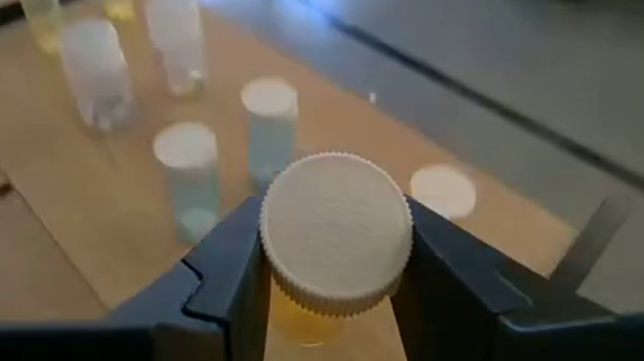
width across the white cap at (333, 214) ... 2.5 centimetres
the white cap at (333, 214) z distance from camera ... 8.6 centimetres
